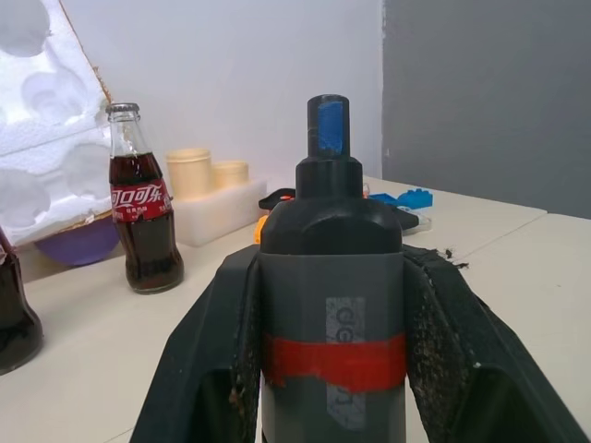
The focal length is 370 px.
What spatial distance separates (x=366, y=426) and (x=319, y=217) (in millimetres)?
46

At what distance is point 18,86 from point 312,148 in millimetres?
457

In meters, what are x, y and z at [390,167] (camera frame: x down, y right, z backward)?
(-0.130, 0.219, -0.838)

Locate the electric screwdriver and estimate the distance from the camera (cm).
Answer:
(333, 305), 7.6 cm

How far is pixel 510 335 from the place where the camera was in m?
0.063

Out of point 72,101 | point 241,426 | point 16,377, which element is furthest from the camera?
point 72,101

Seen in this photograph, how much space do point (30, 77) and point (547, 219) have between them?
656 mm

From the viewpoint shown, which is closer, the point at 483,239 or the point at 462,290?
the point at 462,290

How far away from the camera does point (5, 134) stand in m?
0.380

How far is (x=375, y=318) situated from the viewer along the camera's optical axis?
7.6cm

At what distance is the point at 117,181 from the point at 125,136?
4.4 centimetres

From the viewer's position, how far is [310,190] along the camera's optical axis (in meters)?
0.083

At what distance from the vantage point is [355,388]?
0.076 meters

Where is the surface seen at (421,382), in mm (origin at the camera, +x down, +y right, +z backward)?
(33, 26, -75)

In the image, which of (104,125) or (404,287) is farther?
(104,125)

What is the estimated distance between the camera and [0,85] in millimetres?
385

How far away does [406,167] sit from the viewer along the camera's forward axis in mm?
808

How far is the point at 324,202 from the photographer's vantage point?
79 mm
